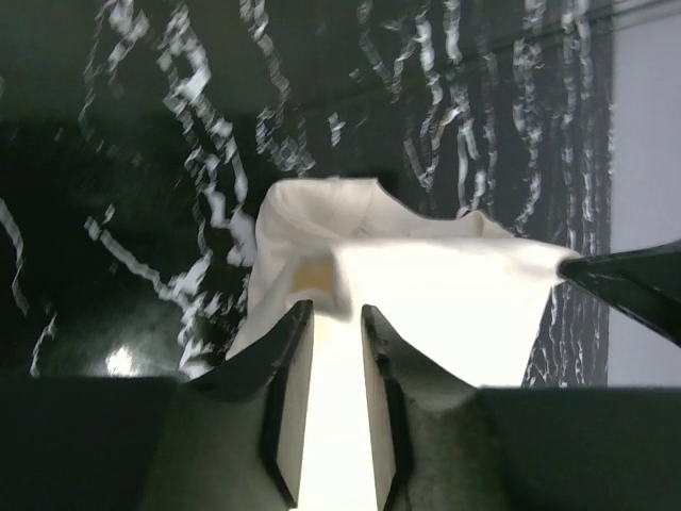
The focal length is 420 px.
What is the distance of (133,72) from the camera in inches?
6.43

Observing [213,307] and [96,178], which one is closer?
[96,178]

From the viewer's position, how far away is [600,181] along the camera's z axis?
0.546 m

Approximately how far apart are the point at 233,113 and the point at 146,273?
0.271 feet

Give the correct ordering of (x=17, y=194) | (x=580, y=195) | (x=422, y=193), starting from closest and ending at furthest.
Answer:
1. (x=17, y=194)
2. (x=422, y=193)
3. (x=580, y=195)

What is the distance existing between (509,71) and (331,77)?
0.686 ft

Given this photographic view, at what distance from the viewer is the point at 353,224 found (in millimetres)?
234

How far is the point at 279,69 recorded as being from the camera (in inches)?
8.15

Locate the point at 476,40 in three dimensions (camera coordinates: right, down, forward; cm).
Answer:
(10.5, -17.0, 32.1)

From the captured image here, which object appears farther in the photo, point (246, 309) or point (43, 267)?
point (246, 309)

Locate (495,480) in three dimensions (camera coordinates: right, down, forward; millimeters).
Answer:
(14, 20, 36)

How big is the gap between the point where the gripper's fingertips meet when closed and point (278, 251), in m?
0.070

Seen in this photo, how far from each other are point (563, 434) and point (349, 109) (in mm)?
233

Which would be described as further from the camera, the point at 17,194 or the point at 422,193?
the point at 422,193

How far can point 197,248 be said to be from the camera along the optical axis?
0.188 metres

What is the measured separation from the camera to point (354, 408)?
0.667ft

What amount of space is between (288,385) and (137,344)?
0.114 meters

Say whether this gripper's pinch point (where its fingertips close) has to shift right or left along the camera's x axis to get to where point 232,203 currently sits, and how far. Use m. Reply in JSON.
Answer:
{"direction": "left", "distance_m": 0.050}

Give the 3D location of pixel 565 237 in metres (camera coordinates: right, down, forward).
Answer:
(0.261, -0.025, 0.481)

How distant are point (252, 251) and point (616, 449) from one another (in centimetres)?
18.9

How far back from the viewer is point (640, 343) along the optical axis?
64.9 centimetres

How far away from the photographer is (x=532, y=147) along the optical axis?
403mm

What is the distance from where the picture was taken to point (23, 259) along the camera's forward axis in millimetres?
145

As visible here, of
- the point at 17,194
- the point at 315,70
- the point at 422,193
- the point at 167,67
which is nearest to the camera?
the point at 17,194

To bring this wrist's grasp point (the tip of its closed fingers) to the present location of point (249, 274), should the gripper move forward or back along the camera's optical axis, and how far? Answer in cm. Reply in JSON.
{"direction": "forward", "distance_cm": 5.8}

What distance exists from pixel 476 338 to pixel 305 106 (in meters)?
0.184

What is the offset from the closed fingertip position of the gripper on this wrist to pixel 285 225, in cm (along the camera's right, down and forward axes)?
(-2.7, -3.7, 6.1)
